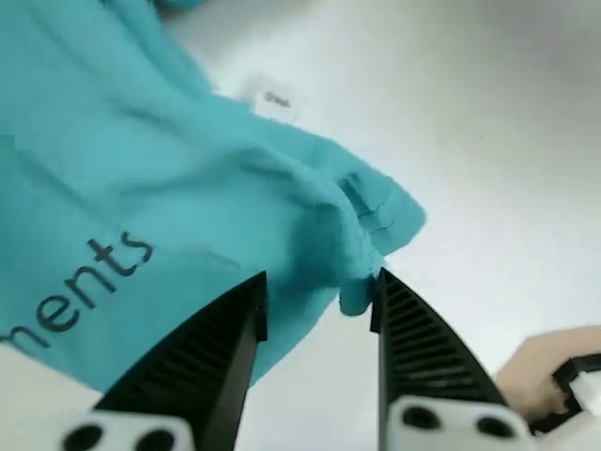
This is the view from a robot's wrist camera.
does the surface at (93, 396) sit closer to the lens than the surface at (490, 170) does no
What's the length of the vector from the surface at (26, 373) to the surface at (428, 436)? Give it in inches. 7.1 inches
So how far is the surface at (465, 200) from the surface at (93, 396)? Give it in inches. 7.2 inches
